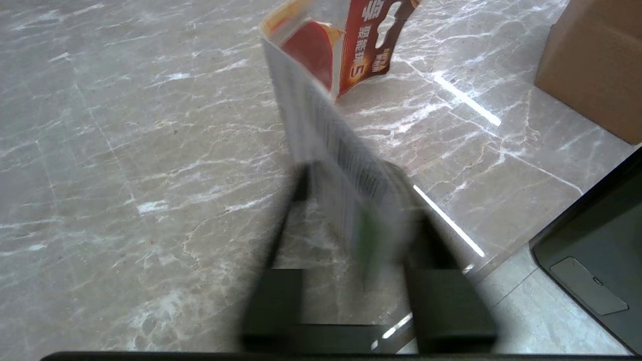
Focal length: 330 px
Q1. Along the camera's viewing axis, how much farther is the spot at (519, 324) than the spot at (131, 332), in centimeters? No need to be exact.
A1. 78 cm

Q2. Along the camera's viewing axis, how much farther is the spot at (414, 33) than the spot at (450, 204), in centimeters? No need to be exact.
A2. 8 cm

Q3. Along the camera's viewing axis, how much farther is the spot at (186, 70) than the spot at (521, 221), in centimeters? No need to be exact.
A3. 8 cm

